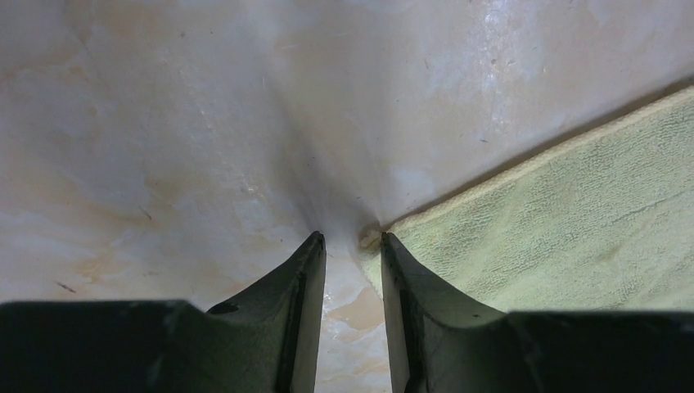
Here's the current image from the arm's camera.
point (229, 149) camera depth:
0.12 metres.
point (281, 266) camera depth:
0.11 metres.
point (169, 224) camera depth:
0.14 metres.
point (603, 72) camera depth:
0.12 metres.
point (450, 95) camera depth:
0.12 metres.
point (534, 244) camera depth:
0.17 metres.
